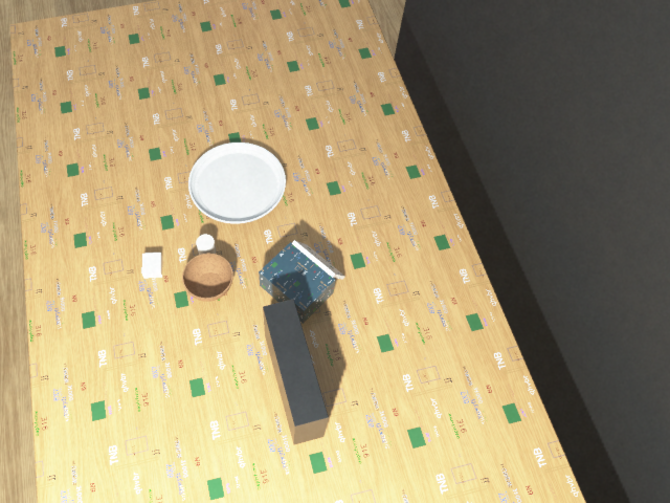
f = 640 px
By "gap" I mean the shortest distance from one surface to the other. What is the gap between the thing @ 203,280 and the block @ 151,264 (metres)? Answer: 0.051 meters
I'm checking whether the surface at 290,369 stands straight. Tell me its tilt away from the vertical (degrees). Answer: 90°
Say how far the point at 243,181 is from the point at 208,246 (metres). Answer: 0.181 meters
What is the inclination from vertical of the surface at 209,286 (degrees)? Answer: 90°
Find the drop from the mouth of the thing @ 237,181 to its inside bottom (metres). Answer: 0.013 meters
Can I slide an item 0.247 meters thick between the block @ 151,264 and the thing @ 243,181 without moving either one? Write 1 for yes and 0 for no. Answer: 0
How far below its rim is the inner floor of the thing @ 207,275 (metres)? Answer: 0.038 meters
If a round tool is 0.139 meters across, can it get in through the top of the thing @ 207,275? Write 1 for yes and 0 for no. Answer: 0
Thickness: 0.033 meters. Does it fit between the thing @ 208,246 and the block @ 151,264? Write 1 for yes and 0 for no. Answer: 1
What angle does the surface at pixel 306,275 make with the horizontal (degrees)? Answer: 0°
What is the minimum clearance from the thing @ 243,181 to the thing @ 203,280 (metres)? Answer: 0.089 meters
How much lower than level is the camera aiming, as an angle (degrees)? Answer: 62°
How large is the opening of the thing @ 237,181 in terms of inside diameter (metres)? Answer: 0.190 meters
